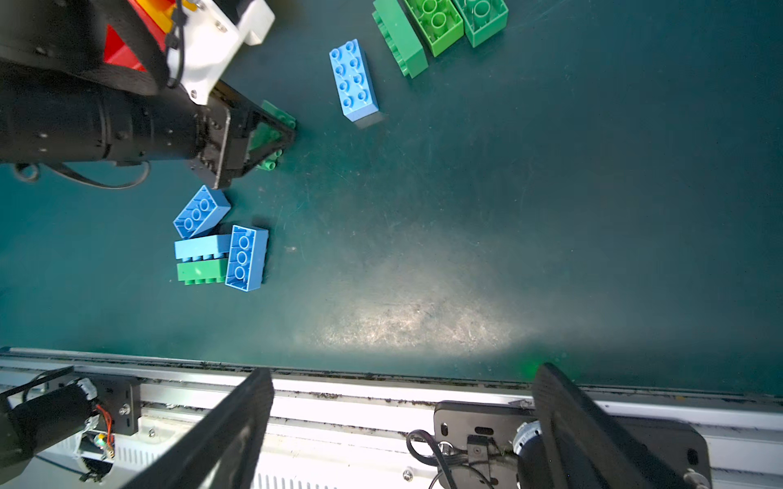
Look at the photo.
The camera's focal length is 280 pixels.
For alignment with the green brick at column 403, row 43, how should the TCP move sideways and vertically in the tool frame (meters)? Right by 0.013 m, then up by 0.114 m
How much does the wrist need to advance for the fingertips to be even with the green brick at column 403, row 43 (meters)? Roughly 0.219 m
How far sideways must you move the gripper to be aligned with the light blue lego at column 349, row 67 (meters)? Left by 0.038 m
What's the sideways correction so the jaws line up with the blue brick at column 248, row 238 (meters)? Left by 0.152 m
Does the TCP fall short of the light blue lego at column 349, row 67 after 0.33 m along its heading? No
